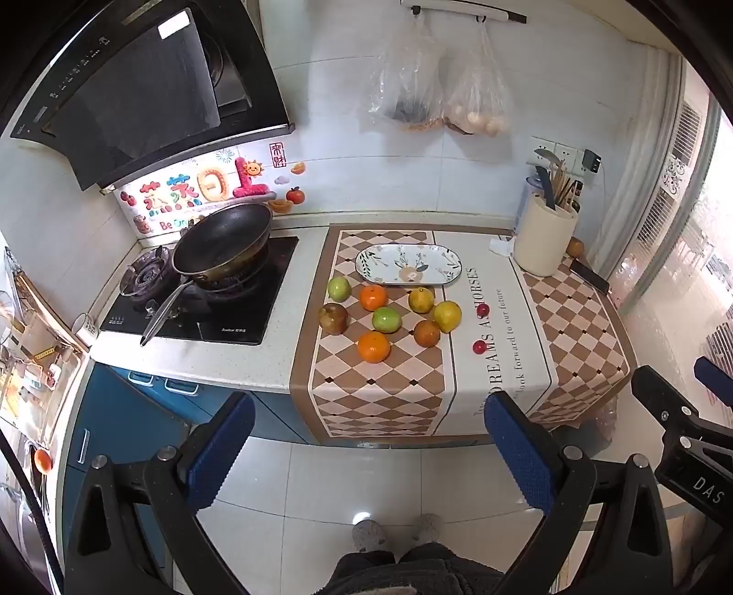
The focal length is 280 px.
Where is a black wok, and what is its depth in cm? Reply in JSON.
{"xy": [217, 248], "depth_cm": 73.8}
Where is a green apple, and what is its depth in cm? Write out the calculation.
Pixel: (385, 321)
Edges: (372, 319), (401, 319)
Apparent size = 401 - 372 = 29 px
True size ≈ 6.2 cm
Distance from the camera = focal length * true size / apparent size = 280 * 6.2 / 29 = 59.9 cm
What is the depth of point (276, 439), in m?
1.140
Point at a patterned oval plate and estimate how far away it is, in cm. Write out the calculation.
Pixel: (380, 263)
Edges: (355, 263), (461, 266)
Apparent size = sqrt((461 - 355)^2 + (266 - 263)^2) = 106 px
True size ≈ 28.1 cm
Distance from the camera = focal length * true size / apparent size = 280 * 28.1 / 106 = 74.2 cm
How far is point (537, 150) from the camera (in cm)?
55.7
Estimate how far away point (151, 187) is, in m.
0.734
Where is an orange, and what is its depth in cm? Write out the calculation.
Pixel: (372, 346)
Edges: (366, 332), (380, 361)
Apparent size = sqrt((380 - 366)^2 + (361 - 332)^2) = 32 px
True size ≈ 6.4 cm
Distance from the camera = focal length * true size / apparent size = 280 * 6.4 / 32 = 56.0 cm
